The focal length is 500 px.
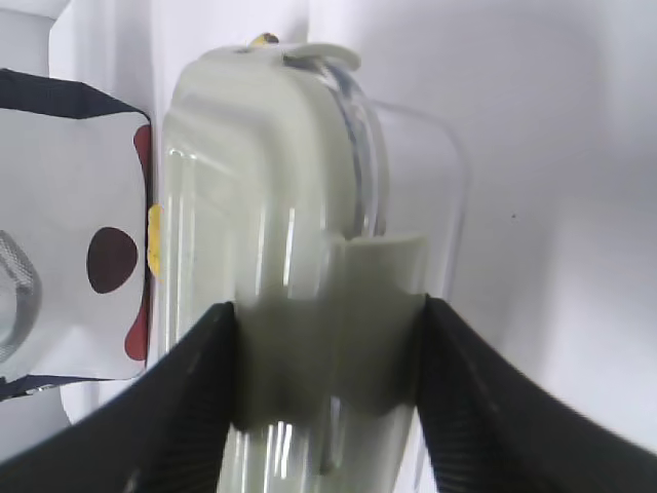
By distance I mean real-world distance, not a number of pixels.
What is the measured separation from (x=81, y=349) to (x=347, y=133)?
388 millimetres

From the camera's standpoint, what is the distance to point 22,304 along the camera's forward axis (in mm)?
345

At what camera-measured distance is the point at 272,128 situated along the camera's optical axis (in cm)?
10.1

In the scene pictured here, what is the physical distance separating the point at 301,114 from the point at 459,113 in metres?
0.09

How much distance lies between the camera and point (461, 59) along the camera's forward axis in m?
0.17

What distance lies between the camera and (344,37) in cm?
21.4

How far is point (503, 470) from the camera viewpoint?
0.211 ft

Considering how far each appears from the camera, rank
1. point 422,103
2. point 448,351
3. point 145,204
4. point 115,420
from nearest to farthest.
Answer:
point 115,420 < point 448,351 < point 422,103 < point 145,204

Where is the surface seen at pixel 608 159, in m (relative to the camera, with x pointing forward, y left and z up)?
(0.131, -0.071, 0.018)

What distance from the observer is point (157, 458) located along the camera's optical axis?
0.06 metres

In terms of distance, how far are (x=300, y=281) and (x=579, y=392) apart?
9.3 centimetres

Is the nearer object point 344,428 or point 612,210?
point 344,428

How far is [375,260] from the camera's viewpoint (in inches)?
3.64

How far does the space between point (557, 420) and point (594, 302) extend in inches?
2.95

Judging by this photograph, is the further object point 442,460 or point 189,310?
point 189,310

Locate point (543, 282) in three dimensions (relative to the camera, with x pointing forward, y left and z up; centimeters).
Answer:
(14.7, -6.1, -1.6)

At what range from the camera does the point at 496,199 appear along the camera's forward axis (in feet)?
0.52
